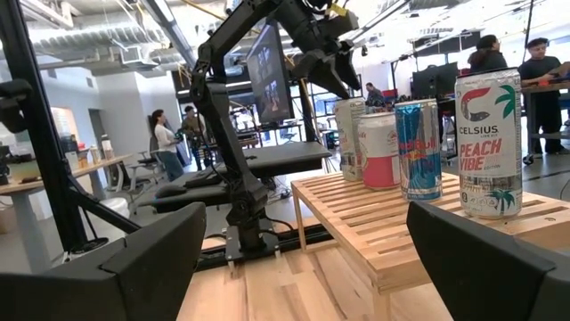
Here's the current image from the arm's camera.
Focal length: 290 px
In the image, to point at the tall white can located at 487,92, up or down for the end effector? Answer: up
does the gripper need to shift right to line up with the blue can located at 416,112 Answer: yes
In the approach direction, what's the distance between the fingertips and the blue can located at 416,112? Answer: 273 millimetres
The tall white can located at 487,92, left of the hand or right of it? Answer: right
What left-right shift would put the TCP in line with the red-and-white can located at 377,126? Answer: right 136 millimetres
how far till the fingertips are even with the red-and-white can located at 377,126 Answer: 344 millimetres
